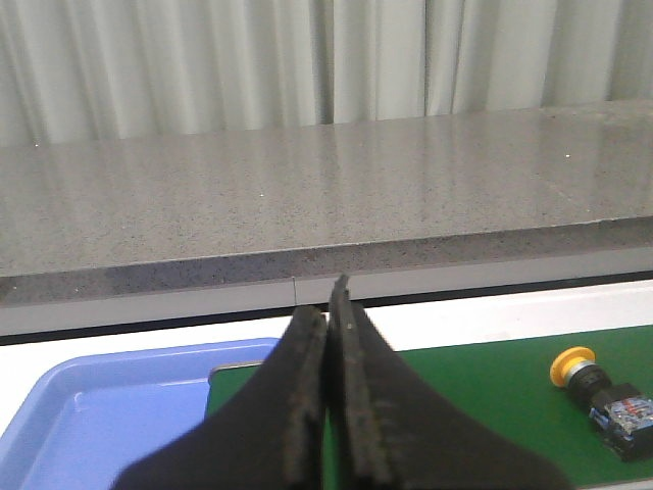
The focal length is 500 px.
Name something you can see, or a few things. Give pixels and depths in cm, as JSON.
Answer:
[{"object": "blue tray", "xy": [91, 418], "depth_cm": 50.0}]

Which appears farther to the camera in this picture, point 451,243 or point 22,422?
point 451,243

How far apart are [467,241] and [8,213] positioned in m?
0.679

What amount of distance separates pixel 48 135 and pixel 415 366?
41.57 inches

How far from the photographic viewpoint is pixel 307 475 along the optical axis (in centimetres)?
6.6

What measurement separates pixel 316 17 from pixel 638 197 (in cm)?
73.3

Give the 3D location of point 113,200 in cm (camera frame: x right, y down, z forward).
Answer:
(-33.8, -3.4, 79.7)

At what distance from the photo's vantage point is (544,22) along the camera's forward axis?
44.07 inches

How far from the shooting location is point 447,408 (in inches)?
2.88

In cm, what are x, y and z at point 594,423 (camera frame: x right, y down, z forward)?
(19.3, 14.5, 36.5)

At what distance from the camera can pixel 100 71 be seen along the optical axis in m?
1.108

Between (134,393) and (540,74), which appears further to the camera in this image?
(540,74)

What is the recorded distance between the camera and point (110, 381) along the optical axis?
532 millimetres

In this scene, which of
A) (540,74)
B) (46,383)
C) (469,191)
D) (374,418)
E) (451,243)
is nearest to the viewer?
(374,418)

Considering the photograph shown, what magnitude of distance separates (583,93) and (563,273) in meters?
0.755

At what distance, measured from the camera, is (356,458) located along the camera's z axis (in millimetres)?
67

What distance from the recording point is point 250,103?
1.144 metres

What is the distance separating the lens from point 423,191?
0.744 m
